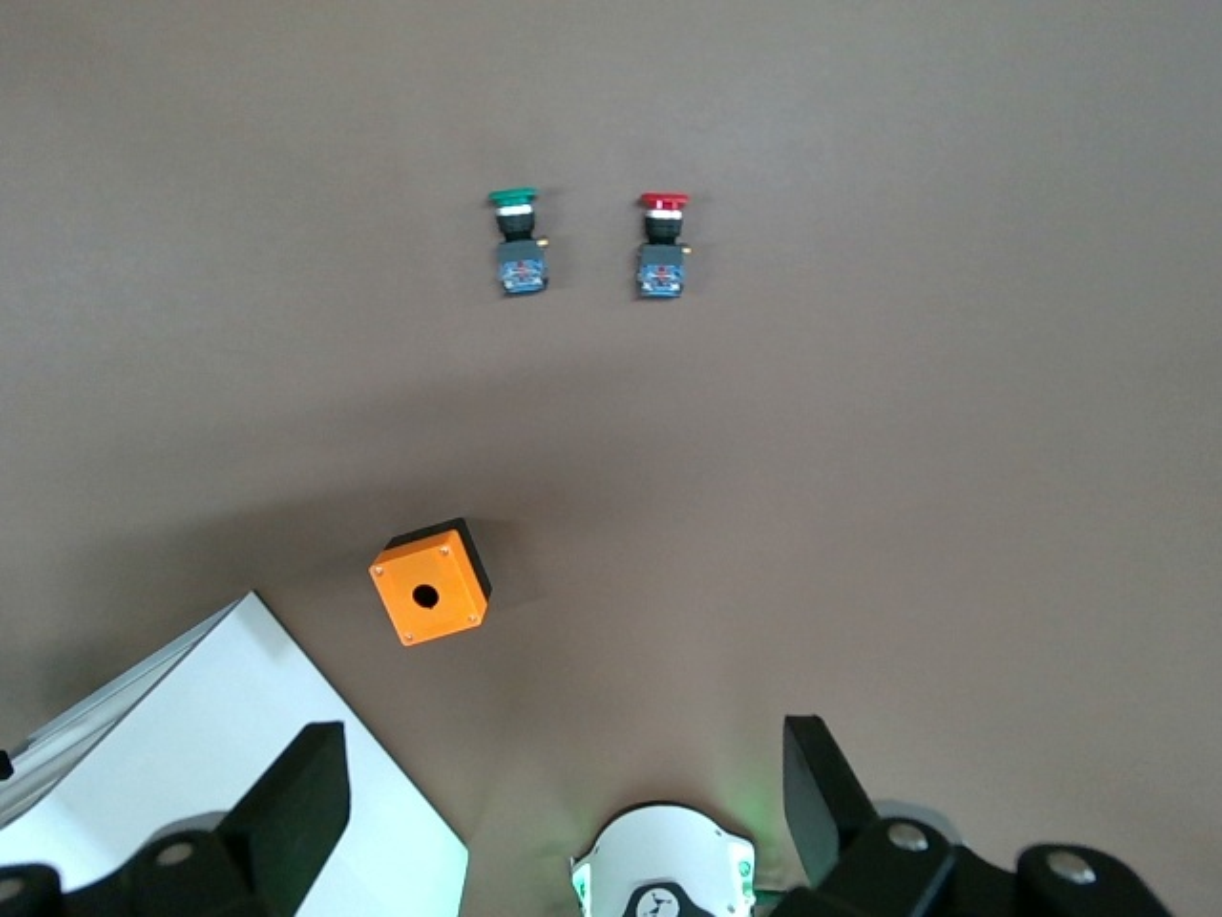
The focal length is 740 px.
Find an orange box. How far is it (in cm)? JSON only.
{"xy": [430, 577], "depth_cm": 60.8}
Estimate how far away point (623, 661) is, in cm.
70.0
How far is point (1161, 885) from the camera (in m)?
0.77
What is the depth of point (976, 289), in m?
0.60
